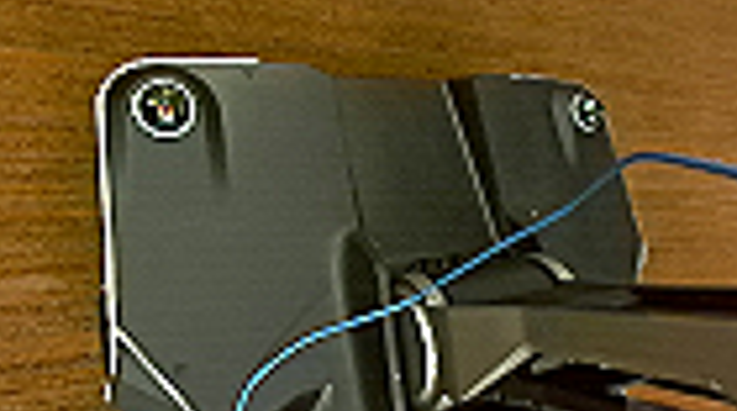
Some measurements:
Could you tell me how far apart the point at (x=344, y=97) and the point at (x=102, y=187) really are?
Taking depth into account, the point at (x=344, y=97) and the point at (x=102, y=187) are 28.3 centimetres apart.
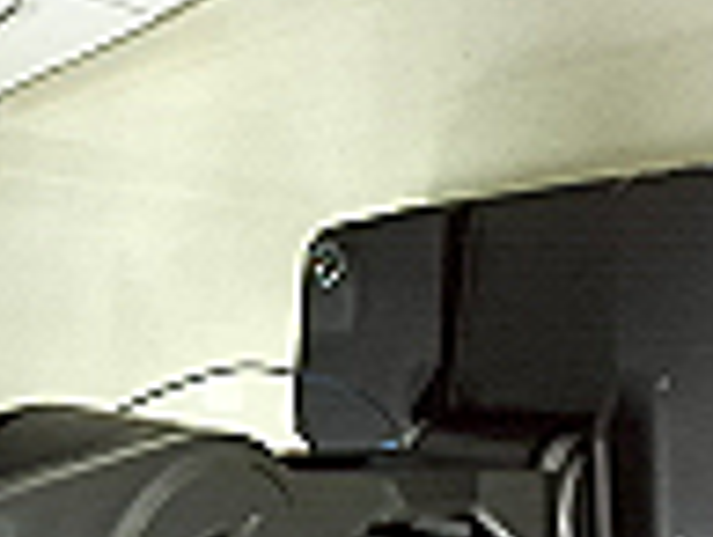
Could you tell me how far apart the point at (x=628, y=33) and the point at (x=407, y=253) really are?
Taking depth into account, the point at (x=628, y=33) and the point at (x=407, y=253) are 44.3 centimetres apart.
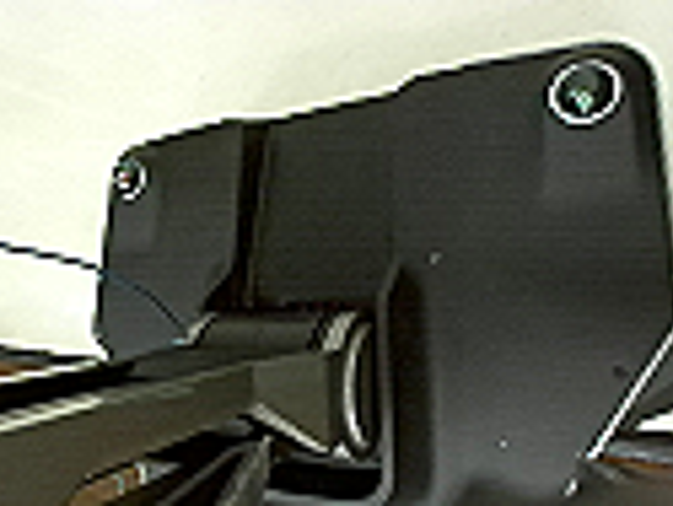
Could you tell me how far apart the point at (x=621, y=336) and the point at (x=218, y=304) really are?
Taking depth into account, the point at (x=621, y=336) and the point at (x=218, y=304) are 38.9 centimetres apart.
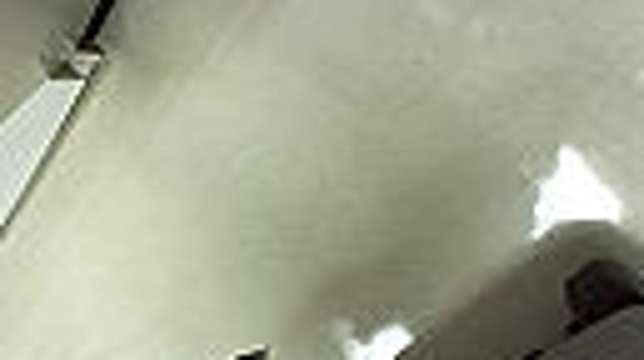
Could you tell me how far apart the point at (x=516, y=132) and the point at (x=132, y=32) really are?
Taking depth into account, the point at (x=516, y=132) and the point at (x=132, y=32) are 57.7 centimetres apart.
